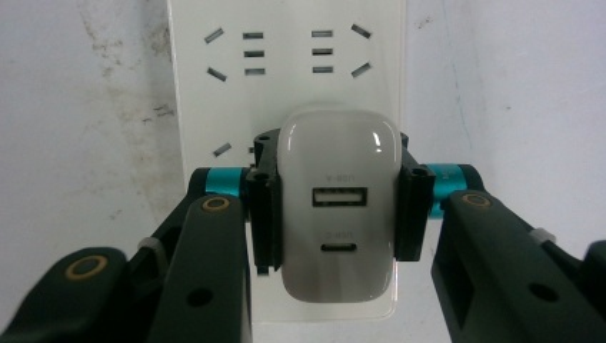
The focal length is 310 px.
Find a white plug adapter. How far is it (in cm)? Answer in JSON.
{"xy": [339, 146], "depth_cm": 8.7}
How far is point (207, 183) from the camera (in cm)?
9.2
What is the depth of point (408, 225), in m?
0.089
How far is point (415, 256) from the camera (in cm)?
9.3
